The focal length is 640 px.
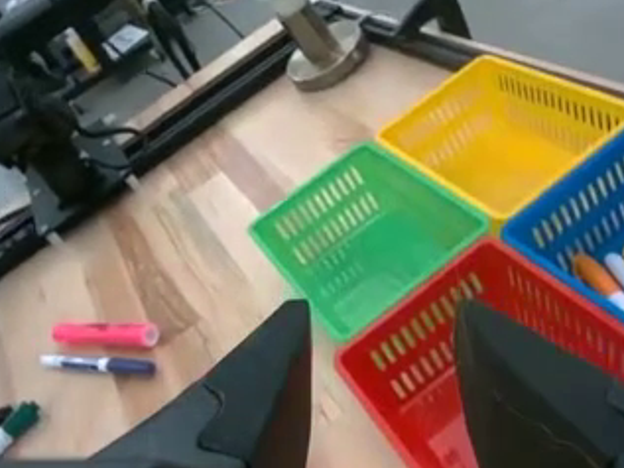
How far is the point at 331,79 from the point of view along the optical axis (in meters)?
0.684

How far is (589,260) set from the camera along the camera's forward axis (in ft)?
1.208

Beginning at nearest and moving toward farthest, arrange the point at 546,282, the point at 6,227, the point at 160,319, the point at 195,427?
the point at 195,427, the point at 546,282, the point at 160,319, the point at 6,227

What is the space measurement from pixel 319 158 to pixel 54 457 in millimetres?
331

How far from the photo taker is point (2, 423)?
50.9 centimetres

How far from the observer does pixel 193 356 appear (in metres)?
0.485

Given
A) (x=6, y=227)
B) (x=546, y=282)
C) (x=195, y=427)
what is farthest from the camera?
(x=6, y=227)

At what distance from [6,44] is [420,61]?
805 millimetres

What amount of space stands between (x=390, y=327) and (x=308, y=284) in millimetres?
131

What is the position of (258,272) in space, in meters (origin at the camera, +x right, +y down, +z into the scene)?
(-0.043, 0.031, 0.522)

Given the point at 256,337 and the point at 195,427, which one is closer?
the point at 195,427

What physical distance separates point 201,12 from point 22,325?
3.387 m

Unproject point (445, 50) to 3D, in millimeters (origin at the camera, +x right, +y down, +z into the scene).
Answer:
(130, -178, 612)

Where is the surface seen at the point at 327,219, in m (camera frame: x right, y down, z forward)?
(0.012, -0.011, 0.485)

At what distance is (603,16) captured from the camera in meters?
2.065

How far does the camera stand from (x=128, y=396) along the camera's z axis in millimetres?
486

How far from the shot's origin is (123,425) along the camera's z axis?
468mm

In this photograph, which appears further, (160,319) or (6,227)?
(6,227)

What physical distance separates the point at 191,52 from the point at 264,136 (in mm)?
1003

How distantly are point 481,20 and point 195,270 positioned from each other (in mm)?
2166

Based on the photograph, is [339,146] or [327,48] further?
[327,48]

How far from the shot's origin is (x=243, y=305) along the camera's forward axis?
501mm

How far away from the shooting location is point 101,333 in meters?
0.539
